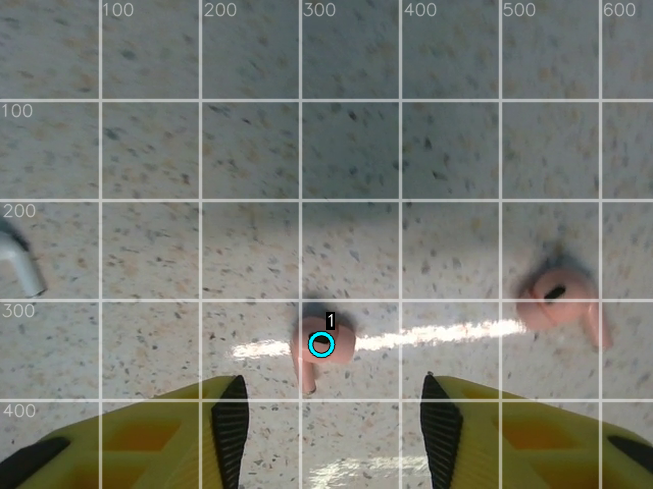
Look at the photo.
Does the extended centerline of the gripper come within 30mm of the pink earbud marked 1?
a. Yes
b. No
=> a.
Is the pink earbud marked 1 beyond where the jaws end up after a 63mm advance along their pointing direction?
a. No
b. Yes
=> a.
